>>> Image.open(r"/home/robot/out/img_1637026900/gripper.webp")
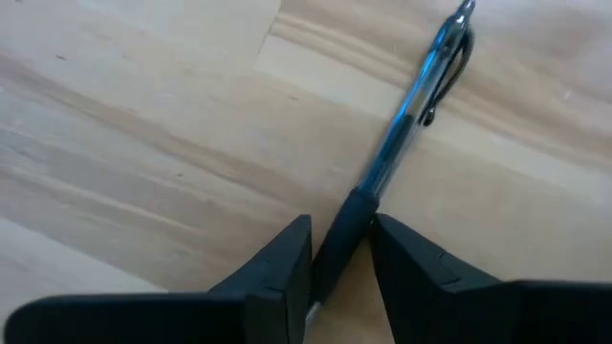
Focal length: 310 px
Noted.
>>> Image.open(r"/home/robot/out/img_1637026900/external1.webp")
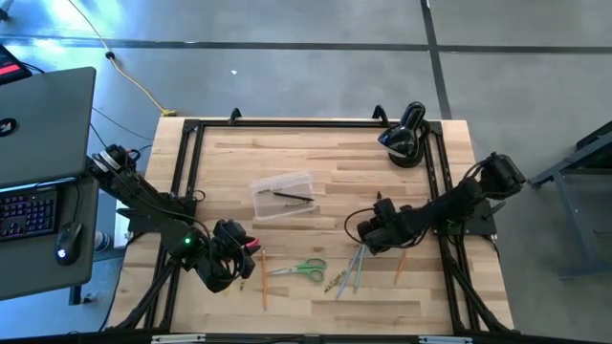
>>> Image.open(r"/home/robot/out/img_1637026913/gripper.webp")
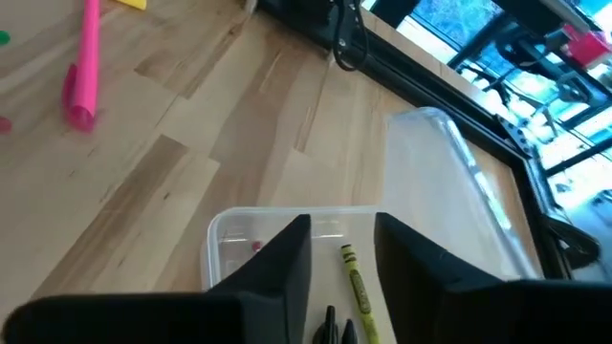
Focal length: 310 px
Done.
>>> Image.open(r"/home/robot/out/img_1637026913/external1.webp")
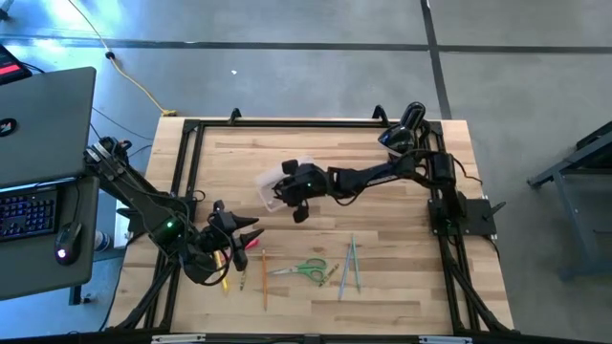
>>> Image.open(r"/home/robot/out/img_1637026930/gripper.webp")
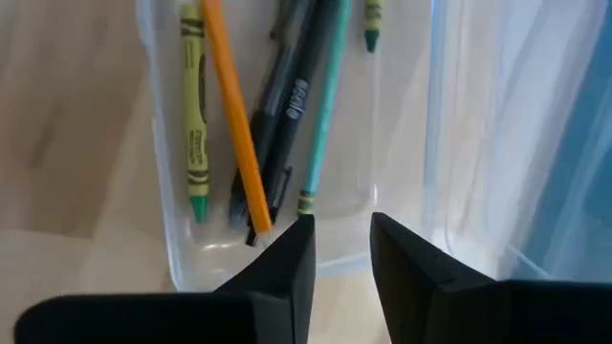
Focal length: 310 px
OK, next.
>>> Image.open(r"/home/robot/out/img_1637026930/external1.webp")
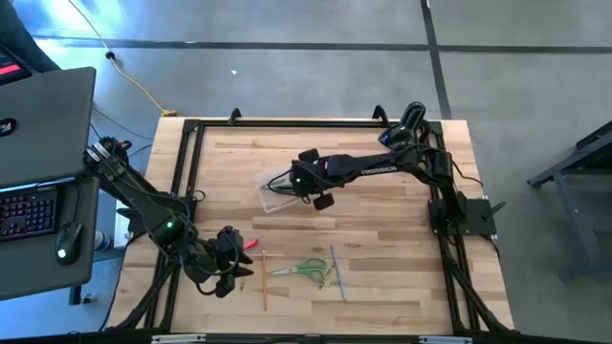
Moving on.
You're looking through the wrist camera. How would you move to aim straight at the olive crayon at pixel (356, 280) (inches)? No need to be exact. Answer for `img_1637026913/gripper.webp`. 1 inch right, then 4 inches down
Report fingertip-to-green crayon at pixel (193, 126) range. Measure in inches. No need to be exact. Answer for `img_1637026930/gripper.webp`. Roughly 3 inches
